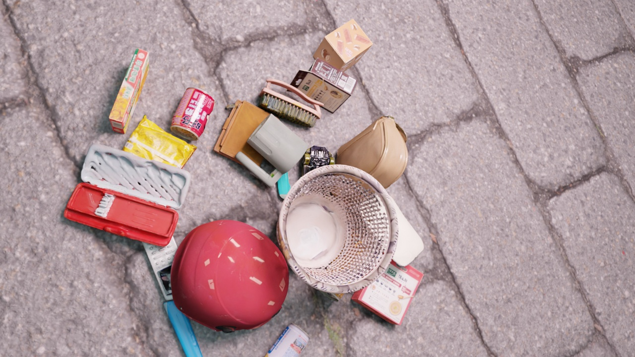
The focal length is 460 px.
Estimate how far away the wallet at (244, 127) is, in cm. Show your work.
Opposite edges: (258, 107), (234, 161)
Real span ~ 12.9 cm
Apparent span = sqrt((258 - 234)**2 + (161 - 107)**2) = 59 px
Depth = focal length * real span / apparent span = 460 * 12.9 / 59 = 100.6 cm
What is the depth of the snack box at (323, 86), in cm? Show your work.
Opposite edges: (299, 70), (343, 102)
Real span ~ 12.4 cm
Apparent span = sqrt((343 - 299)**2 + (102 - 70)**2) = 54 px
Depth = focal length * real span / apparent span = 460 * 12.4 / 54 = 105.6 cm
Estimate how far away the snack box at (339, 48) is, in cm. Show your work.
Opposite edges: (313, 58), (357, 23)
Real span ~ 13.2 cm
Apparent span = sqrt((357 - 313)**2 + (58 - 23)**2) = 56 px
Depth = focal length * real span / apparent span = 460 * 13.2 / 56 = 108.4 cm
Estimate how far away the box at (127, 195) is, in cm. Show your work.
Opposite edges: (76, 186), (178, 219)
Real span ~ 20.4 cm
Apparent span = sqrt((178 - 76)**2 + (219 - 186)**2) = 107 px
Depth = focal length * real span / apparent span = 460 * 20.4 / 107 = 87.7 cm
